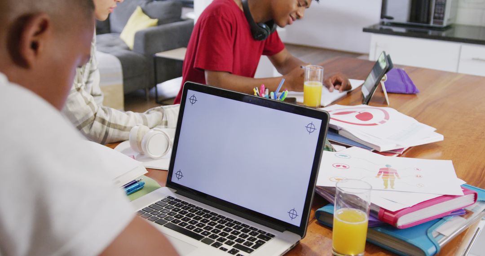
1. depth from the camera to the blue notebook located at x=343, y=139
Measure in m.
2.136 m
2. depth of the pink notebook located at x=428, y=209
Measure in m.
1.709 m
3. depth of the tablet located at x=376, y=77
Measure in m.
2.485 m
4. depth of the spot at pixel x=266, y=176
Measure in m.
1.692 m
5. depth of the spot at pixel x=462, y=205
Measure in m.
1.751 m
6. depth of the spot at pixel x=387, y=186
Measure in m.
1.782 m
